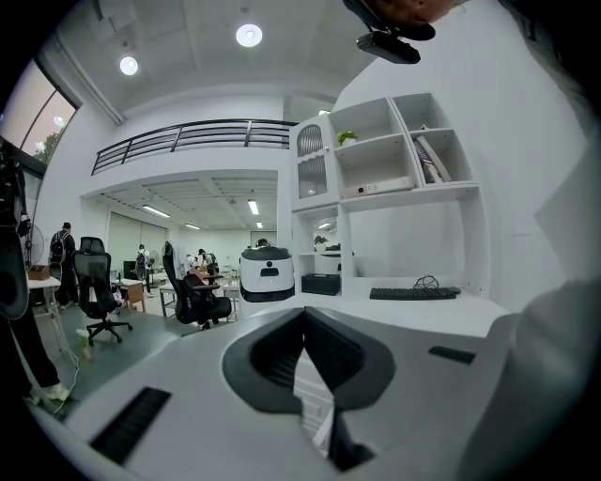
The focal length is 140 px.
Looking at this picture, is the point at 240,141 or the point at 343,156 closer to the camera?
the point at 343,156

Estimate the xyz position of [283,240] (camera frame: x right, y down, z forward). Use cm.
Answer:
(-29.1, 2.5, 219.1)

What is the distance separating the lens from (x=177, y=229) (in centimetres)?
414.9

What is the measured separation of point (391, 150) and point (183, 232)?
19.519 ft

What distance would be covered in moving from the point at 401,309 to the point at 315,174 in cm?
81.6

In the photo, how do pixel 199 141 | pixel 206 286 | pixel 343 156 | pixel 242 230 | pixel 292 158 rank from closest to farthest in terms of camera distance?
pixel 343 156 → pixel 292 158 → pixel 206 286 → pixel 199 141 → pixel 242 230

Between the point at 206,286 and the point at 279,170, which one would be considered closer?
the point at 206,286

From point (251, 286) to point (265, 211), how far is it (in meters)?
3.296

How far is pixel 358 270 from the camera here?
1.713 m

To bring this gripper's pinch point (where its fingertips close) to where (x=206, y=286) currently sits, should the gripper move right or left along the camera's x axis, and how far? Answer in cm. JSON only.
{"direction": "left", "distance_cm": 87.3}

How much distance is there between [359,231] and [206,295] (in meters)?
1.829

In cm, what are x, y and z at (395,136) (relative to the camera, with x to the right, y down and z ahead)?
(49.8, -54.5, 56.8)

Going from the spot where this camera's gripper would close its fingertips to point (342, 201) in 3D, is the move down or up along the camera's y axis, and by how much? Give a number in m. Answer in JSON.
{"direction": "up", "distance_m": 0.251}

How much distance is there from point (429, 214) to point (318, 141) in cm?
95.7

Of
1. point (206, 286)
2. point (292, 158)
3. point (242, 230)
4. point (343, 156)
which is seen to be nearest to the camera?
point (343, 156)

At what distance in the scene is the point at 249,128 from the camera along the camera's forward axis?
7.603 ft

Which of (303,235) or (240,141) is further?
(240,141)

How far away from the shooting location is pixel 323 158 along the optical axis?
0.758m

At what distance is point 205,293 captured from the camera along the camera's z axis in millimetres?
1106

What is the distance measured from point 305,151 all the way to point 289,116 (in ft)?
13.144

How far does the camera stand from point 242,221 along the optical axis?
4.424 metres

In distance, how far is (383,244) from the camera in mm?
1319

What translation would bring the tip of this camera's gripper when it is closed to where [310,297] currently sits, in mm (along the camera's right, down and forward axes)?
(40, 268, 637)

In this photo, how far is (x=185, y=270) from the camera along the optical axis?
1.235 m

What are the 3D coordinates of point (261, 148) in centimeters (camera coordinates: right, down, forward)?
(-70.8, -159.7, 219.2)

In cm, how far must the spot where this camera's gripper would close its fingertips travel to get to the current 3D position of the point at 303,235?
77.0

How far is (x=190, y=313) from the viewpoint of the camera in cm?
108.7
